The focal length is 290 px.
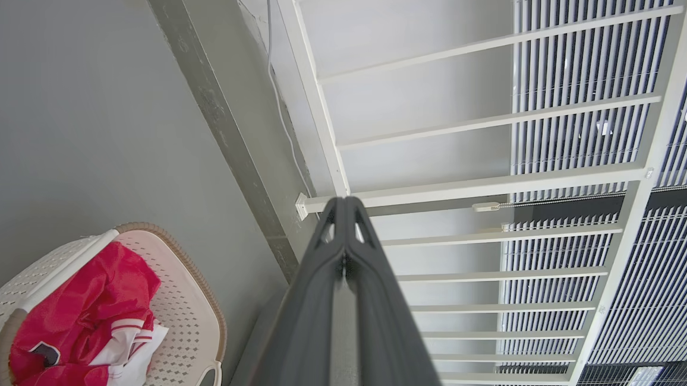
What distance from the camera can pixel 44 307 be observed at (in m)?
0.288

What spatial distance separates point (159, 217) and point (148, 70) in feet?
0.942

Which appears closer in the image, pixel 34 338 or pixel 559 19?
pixel 34 338

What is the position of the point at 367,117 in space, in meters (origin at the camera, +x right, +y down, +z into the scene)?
(0.083, -0.267, 1.023)

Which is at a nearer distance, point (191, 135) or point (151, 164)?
point (151, 164)

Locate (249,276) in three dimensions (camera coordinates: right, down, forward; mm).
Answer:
(-257, 227, 781)

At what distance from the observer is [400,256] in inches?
46.60

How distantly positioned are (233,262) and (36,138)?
46.4 centimetres

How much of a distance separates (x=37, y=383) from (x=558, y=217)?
4.019 feet

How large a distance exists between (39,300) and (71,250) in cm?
6.5

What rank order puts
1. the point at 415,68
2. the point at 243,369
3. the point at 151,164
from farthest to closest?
the point at 415,68 > the point at 243,369 > the point at 151,164

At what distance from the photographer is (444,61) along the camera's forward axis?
0.888 m

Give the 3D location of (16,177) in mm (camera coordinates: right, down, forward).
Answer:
(-413, -19, 331)

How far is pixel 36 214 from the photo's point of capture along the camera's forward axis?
0.348 m

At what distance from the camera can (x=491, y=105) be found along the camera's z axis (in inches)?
37.23

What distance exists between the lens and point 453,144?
103.2 cm

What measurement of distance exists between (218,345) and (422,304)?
979 millimetres

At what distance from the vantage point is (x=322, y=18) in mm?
863

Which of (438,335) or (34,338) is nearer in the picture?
(34,338)

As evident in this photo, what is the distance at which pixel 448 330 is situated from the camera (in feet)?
4.238

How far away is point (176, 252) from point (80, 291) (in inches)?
4.39

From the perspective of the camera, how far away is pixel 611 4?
0.612 m

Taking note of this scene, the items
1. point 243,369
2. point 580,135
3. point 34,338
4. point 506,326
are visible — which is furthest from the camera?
point 506,326
